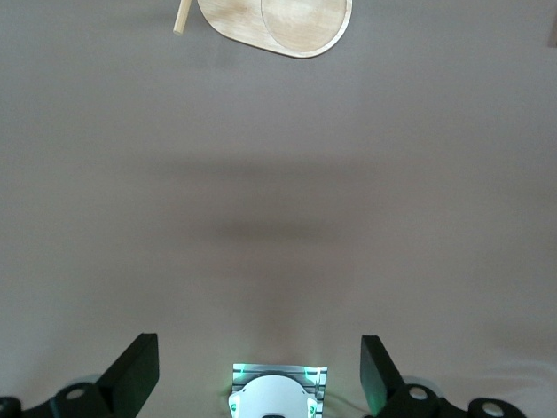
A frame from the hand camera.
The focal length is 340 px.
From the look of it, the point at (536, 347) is 69 cm from the camera.
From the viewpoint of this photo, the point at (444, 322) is 67 cm away.
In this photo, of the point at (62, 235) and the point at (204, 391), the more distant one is the point at (204, 391).
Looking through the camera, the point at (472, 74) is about 51 cm away.
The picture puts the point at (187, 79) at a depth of 51 cm.
